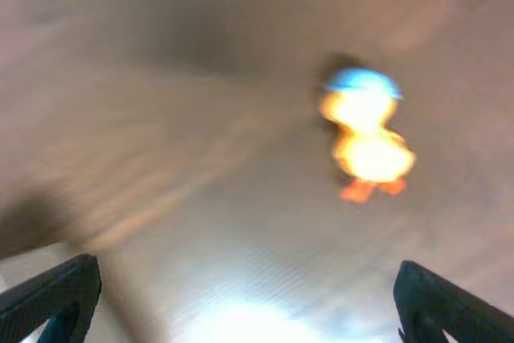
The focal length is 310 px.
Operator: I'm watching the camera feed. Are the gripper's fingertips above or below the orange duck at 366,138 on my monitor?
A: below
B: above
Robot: A
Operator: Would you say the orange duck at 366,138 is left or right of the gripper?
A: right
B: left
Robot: A
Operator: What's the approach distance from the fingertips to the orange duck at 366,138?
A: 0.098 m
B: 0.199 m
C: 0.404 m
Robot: B
